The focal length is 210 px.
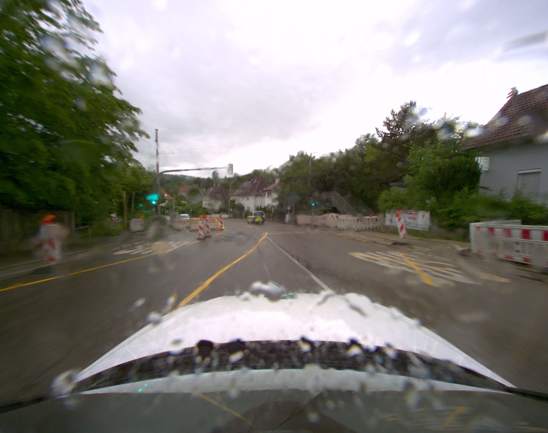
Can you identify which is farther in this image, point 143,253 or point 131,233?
point 131,233

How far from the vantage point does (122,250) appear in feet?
31.1

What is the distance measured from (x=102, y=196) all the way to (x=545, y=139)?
25626 millimetres

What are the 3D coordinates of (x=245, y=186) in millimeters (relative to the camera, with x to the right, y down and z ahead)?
(-9804, -8551, 62206)

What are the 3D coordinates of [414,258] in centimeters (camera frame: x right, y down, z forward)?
(480, 149, 721)

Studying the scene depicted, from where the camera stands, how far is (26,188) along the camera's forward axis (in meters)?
7.36

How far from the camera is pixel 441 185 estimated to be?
11385 mm

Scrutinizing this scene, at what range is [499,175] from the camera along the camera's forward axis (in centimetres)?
1104

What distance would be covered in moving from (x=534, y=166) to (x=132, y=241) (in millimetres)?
20449

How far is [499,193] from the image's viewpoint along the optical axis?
9576mm

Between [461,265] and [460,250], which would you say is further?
[460,250]

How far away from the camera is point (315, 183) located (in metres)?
30.7

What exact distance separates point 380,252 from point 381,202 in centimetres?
800

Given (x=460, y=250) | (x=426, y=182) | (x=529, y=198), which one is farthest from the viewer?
(x=426, y=182)

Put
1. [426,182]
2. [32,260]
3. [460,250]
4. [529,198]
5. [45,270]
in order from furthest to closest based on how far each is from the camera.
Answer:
[426,182] → [529,198] → [460,250] → [32,260] → [45,270]

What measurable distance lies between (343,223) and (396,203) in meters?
5.00

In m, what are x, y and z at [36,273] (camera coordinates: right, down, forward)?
(-6.44, 1.52, 5.47)

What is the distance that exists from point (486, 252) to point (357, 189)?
18027mm

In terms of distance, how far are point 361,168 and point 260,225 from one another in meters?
16.3

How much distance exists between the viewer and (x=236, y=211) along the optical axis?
55536 millimetres

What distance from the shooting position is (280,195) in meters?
31.5

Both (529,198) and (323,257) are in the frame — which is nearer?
(323,257)

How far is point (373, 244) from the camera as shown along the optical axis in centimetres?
1036
